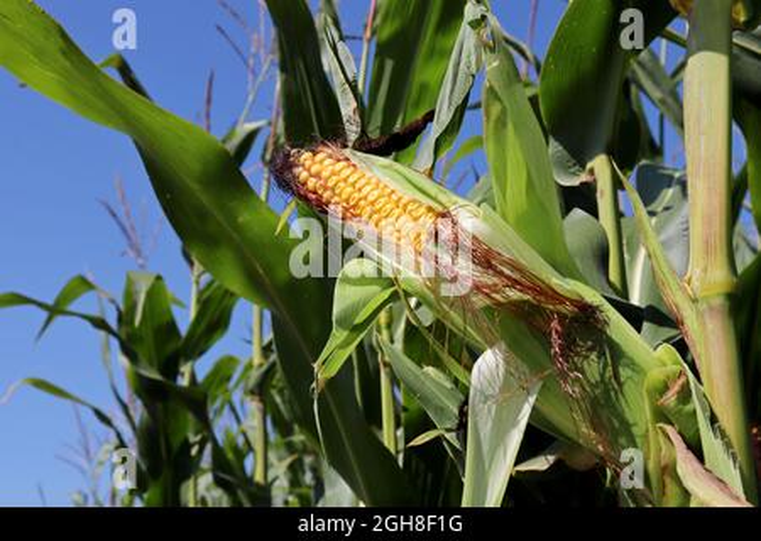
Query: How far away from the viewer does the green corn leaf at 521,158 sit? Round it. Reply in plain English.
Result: The green corn leaf at 521,158 sits about 34 inches away.
